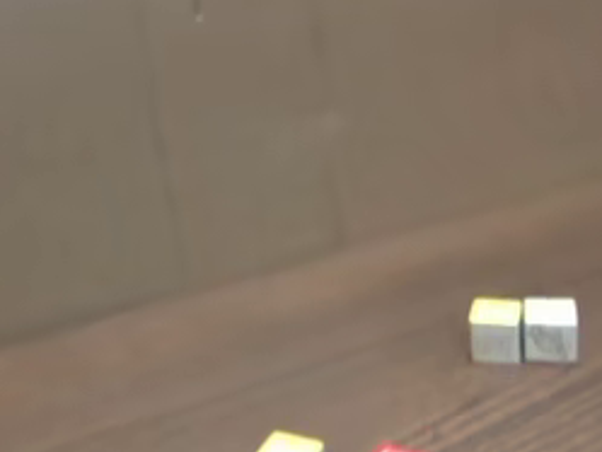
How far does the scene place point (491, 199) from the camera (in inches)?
30.34

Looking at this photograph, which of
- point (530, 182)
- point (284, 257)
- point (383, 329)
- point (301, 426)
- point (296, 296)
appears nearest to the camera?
point (301, 426)

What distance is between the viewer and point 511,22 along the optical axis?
2.376ft

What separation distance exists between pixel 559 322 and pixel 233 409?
0.211 metres

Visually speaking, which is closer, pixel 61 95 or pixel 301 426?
pixel 301 426

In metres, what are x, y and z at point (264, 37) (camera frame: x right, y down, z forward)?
(-0.031, -0.153, 0.640)

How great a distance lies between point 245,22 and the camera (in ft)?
2.067

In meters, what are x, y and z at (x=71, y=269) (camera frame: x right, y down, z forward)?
(-0.190, 0.036, 0.634)

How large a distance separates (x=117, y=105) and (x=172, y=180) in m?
0.077

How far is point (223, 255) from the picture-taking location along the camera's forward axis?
26.76 inches

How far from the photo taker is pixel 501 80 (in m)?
0.738

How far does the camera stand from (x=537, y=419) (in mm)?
457

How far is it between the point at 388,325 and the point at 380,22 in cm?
26.4

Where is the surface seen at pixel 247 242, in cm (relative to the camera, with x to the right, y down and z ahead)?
(-4.8, 1.5, 68.6)

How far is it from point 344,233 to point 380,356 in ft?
0.649

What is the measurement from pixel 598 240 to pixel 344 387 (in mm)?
279

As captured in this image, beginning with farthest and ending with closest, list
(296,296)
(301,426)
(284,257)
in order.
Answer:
(284,257) > (296,296) > (301,426)

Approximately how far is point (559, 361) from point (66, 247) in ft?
1.245

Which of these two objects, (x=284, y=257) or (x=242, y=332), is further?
(x=284, y=257)

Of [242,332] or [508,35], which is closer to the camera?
[242,332]

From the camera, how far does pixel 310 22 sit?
651mm

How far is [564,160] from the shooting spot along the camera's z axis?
790 millimetres

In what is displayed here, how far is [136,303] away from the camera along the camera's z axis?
66.5 centimetres
